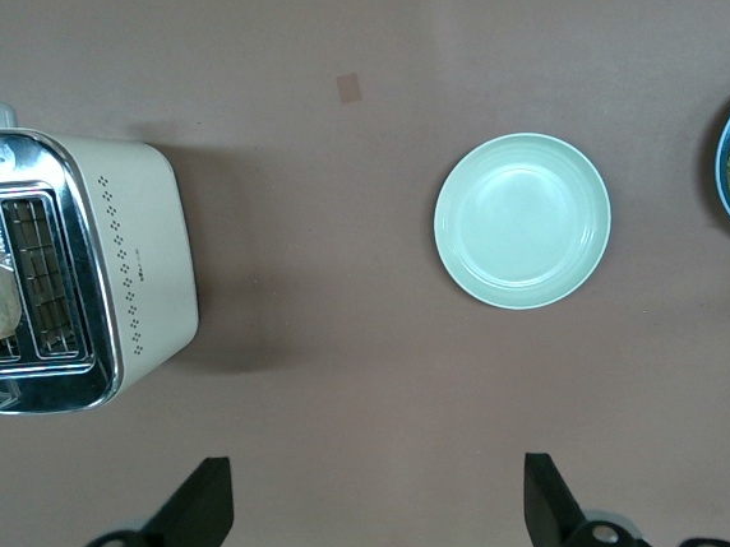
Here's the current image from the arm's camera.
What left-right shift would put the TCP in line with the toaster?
Left: 25.8 centimetres
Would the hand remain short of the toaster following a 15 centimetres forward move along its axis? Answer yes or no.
Yes
